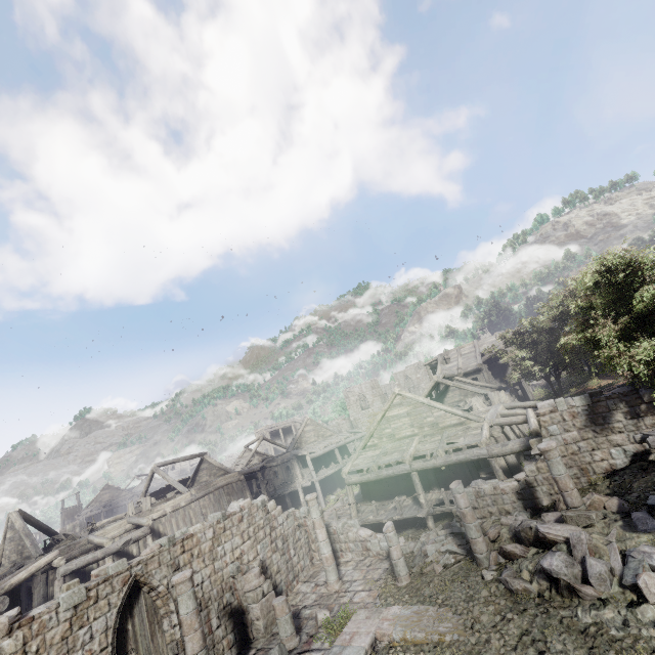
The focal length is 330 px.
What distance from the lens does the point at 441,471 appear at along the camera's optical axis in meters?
19.5

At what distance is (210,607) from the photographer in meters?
12.4

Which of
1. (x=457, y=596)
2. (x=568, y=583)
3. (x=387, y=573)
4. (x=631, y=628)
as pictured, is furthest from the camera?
(x=387, y=573)

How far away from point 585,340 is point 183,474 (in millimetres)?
87516

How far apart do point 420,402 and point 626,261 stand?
1226 cm

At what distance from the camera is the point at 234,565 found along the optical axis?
44.4ft

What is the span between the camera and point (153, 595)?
11328 millimetres

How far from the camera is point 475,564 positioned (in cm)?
1203

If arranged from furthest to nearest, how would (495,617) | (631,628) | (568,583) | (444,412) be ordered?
(444,412), (495,617), (568,583), (631,628)

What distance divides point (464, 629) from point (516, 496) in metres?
5.98

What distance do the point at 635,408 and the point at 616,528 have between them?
16.2 ft

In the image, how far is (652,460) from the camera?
11711 millimetres

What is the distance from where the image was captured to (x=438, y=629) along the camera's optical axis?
383 inches

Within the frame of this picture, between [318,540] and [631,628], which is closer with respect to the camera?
[631,628]

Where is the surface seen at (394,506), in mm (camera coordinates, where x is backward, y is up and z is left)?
(-19312, -10531, -3953)

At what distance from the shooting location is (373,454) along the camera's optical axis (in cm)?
2128

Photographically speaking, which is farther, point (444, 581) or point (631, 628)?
point (444, 581)

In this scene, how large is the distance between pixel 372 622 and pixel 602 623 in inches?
264

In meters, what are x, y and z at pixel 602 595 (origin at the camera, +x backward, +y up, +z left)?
(-8.08, -6.60, -6.78)

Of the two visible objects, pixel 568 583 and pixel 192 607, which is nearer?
pixel 568 583

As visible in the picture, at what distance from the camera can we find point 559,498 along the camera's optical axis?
1227 centimetres

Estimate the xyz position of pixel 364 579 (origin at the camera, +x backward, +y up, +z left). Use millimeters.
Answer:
(-14742, -11356, -1682)

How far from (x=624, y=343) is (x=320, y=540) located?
14737mm
